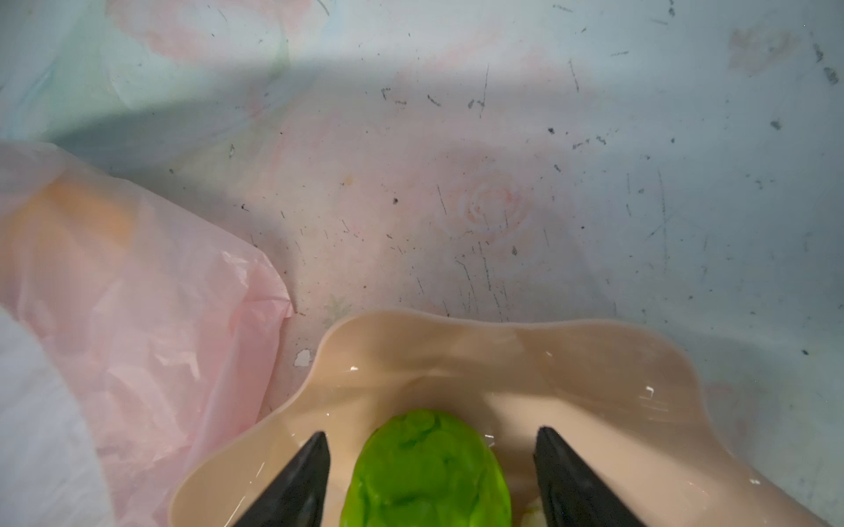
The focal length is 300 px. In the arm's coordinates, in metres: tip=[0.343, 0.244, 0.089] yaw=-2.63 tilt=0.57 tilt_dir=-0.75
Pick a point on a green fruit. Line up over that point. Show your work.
Green fruit: pixel (429, 470)
Where the gripper would land: (445, 393)
Error right in the picture ≈ -0.001 m
Error up in the picture ≈ -0.014 m
Picture right, in the arm's axes = (cos(yaw), sin(yaw)) = (cos(-2.63), sin(-2.63)) = (-0.872, -0.490)
Picture up, in the arm's axes = (-sin(yaw), cos(yaw)) = (0.490, -0.872)
Move = error right * picture right + error up * picture up = -0.001 * (-0.872, -0.490) + (-0.014) * (0.490, -0.872) = (-0.006, 0.013) m
Target = tip + move = (0.343, 0.244) + (-0.006, 0.013) = (0.337, 0.257) m
Distance to move = sqrt((-0.006)^2 + 0.013^2) = 0.014 m
Lined up to begin with (within 0.02 m)? 0.014 < 0.02, so yes
